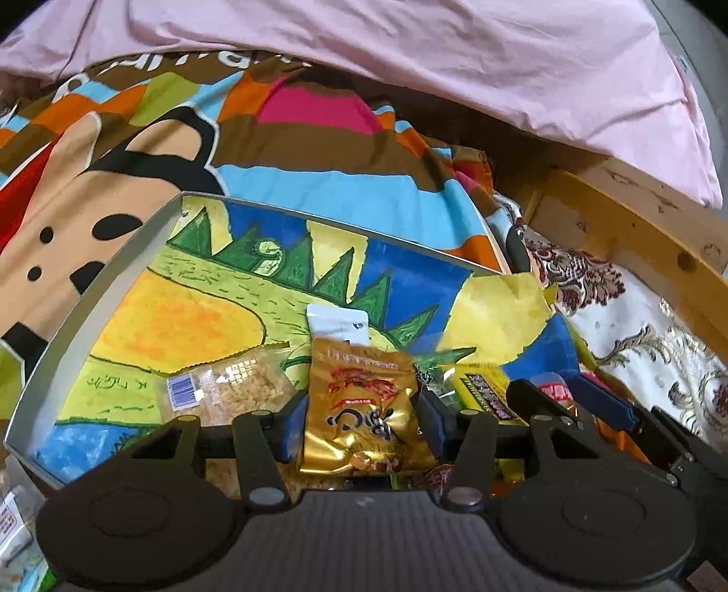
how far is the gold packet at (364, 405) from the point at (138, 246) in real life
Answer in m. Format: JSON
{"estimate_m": 0.204}

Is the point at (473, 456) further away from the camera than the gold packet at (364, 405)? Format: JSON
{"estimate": false}

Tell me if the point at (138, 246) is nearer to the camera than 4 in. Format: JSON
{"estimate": false}

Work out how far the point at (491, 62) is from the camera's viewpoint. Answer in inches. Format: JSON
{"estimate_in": 14.2}

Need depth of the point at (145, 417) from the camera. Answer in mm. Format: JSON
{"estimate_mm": 157}

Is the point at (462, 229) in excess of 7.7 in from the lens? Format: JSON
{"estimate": true}

